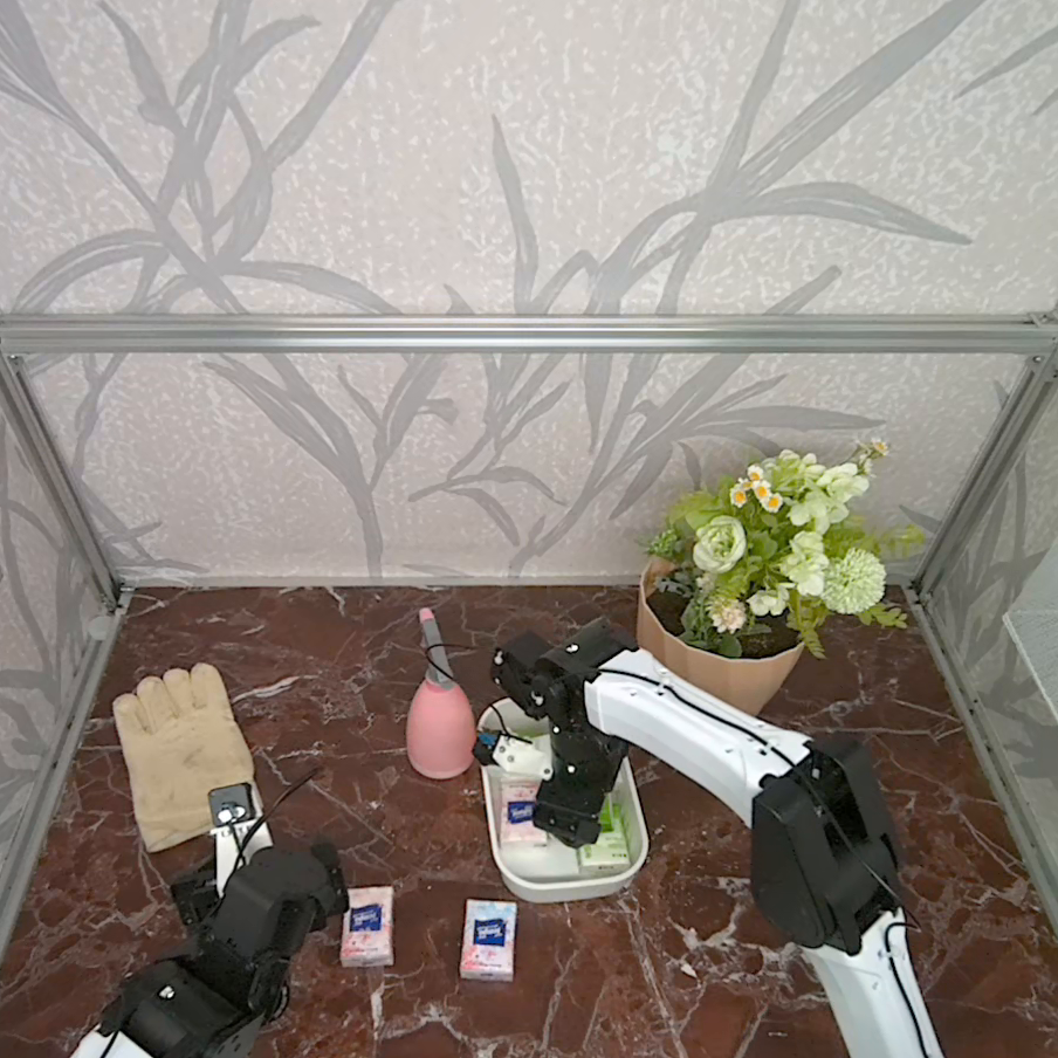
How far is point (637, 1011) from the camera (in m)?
0.856
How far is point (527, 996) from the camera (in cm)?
86.8
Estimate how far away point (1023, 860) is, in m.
0.968
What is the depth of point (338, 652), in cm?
115.5
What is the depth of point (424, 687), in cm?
95.2
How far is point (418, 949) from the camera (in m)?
0.896
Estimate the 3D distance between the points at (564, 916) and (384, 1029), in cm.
21.7
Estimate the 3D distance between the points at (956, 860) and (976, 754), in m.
0.169
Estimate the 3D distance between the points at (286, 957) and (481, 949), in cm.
29.3
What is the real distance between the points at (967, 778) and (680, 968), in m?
0.442
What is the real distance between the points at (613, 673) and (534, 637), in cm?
14.4
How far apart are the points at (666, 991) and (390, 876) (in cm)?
31.4
